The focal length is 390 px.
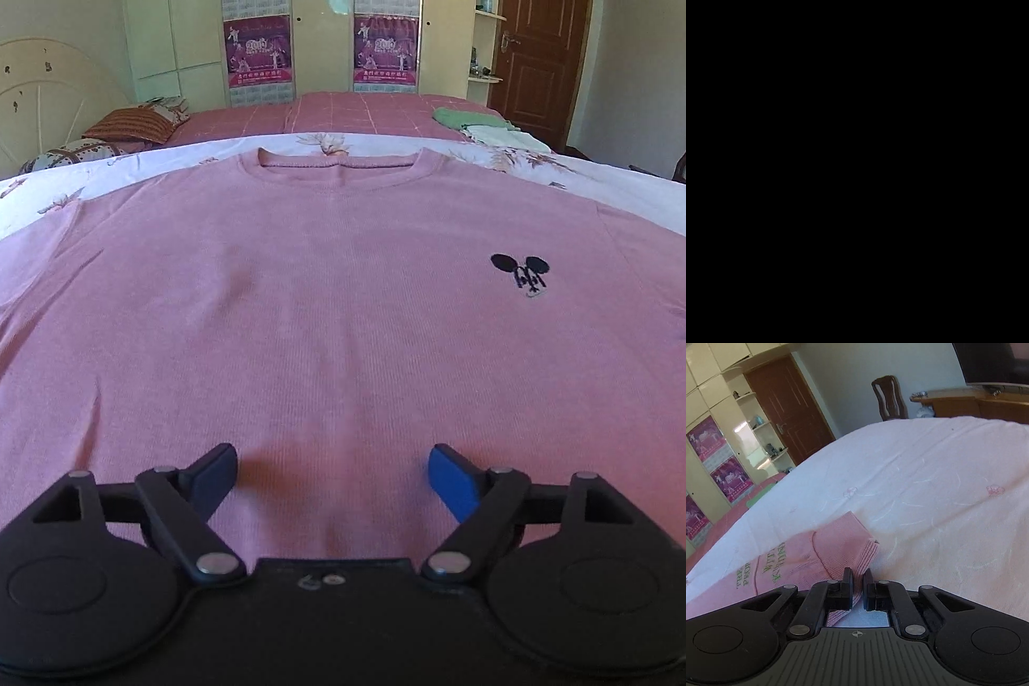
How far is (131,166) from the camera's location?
37.5 cm

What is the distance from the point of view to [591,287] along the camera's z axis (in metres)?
0.236

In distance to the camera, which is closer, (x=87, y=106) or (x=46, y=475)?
(x=46, y=475)

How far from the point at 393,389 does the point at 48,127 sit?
167.0 cm

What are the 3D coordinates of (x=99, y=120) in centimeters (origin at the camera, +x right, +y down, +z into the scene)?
(-115.1, -107.1, 137.8)

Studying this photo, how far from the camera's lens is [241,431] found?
0.524 ft

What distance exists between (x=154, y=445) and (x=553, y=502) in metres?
0.152

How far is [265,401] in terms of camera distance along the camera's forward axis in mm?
171

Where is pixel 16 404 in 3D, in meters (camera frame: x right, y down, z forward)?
(-0.184, 0.033, 0.161)

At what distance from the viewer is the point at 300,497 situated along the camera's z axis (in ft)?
0.466

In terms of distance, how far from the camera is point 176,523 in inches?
2.71

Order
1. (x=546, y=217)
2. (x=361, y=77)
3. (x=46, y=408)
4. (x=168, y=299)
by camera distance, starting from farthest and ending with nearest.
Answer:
(x=361, y=77) → (x=546, y=217) → (x=168, y=299) → (x=46, y=408)

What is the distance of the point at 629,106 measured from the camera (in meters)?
1.816

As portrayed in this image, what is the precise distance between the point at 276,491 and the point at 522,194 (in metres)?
0.329

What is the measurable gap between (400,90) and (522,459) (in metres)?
2.440

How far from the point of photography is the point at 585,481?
0.082 m

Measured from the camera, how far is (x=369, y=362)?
0.617 feet

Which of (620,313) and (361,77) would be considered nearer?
(620,313)

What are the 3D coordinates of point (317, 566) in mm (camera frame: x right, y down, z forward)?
(-4, 38, 59)

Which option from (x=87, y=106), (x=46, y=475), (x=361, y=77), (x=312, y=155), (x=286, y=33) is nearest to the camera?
(x=46, y=475)

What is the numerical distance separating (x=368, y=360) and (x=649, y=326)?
20.4cm

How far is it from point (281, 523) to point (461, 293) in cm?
16.3

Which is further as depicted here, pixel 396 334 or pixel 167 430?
pixel 396 334
